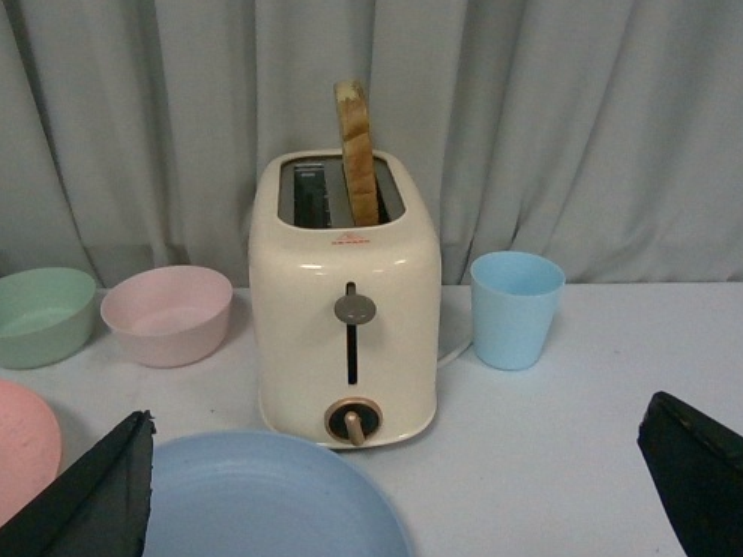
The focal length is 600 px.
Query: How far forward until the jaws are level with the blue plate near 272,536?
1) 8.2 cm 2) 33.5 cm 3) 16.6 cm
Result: 3
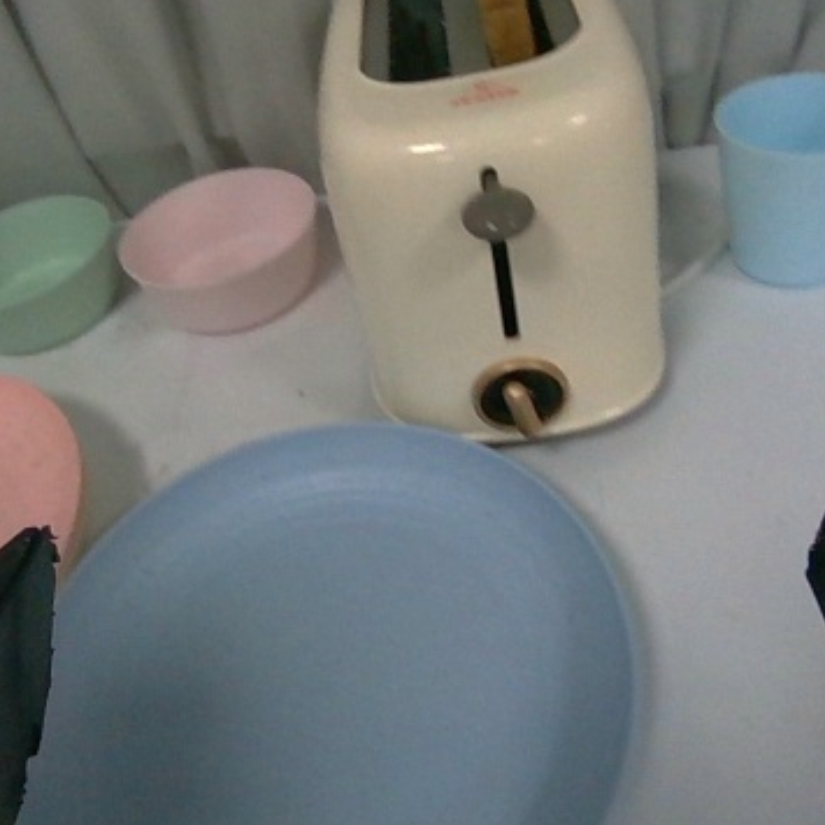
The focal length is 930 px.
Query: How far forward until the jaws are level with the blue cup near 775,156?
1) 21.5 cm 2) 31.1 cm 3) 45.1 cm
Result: 2
